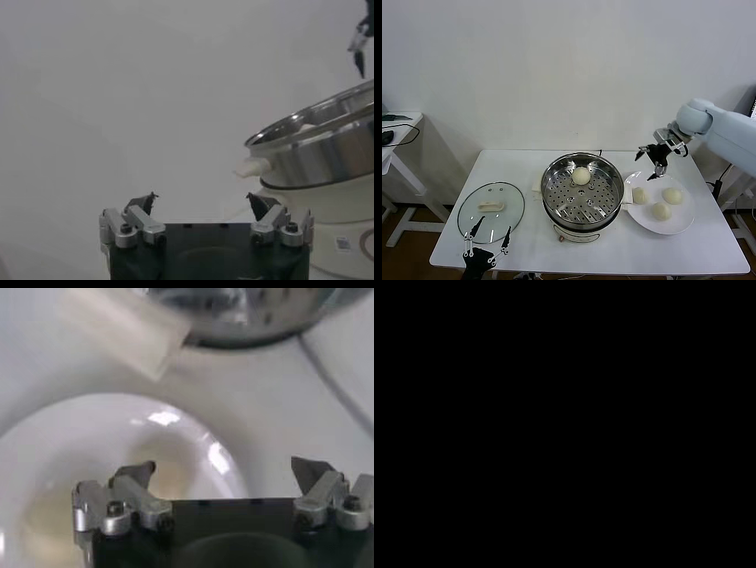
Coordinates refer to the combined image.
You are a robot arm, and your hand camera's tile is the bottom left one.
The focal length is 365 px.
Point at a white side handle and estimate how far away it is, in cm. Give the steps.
Location: (123, 318)
Edges: (102, 347), (137, 292)
Size in pixels = √((137 - 102)² + (347 - 292)²) = 65 px
Real size ≈ 4.3 cm
Distance from the camera = focal length × real size / size in pixels = 365 × 4.3 / 65 = 24.1 cm
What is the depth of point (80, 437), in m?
0.398
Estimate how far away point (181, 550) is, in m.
0.130
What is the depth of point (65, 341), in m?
0.418
